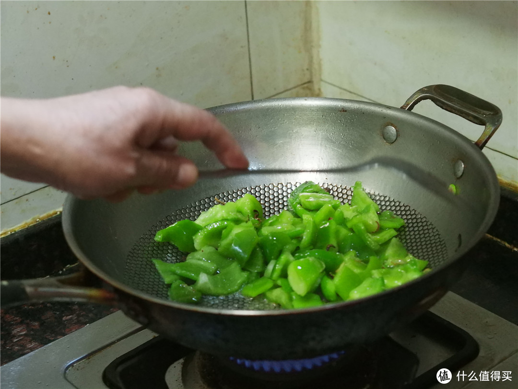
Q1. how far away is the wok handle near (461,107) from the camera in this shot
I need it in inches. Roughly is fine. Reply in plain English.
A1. The camera is separated from the wok handle near (461,107) by 28 inches.

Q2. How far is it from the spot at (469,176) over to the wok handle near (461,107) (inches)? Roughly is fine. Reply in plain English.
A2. The segment joining the spot at (469,176) and the wok handle near (461,107) has a length of 2 inches.

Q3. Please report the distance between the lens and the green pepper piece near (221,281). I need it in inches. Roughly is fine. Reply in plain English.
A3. The green pepper piece near (221,281) has a depth from the camera of 28 inches.

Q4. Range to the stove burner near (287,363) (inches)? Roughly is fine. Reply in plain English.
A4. In this image, the depth of the stove burner near (287,363) is roughly 26 inches.

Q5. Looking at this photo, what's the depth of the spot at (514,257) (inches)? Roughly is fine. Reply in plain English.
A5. The spot at (514,257) has a depth from the camera of 34 inches.

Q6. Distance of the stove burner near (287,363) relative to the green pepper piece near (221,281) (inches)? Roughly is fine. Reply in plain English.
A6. Going straight from the green pepper piece near (221,281) to the stove burner near (287,363) covers 3 inches.

